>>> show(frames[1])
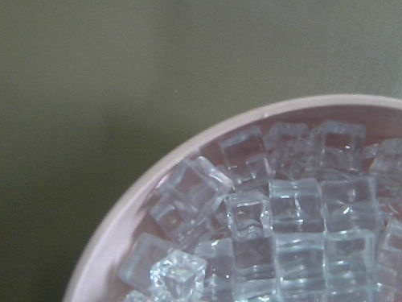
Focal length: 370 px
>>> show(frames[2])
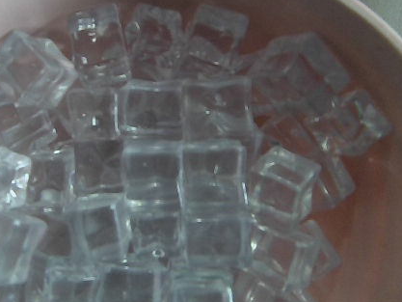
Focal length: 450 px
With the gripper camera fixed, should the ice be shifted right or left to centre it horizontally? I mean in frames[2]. right
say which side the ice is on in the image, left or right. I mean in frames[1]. right
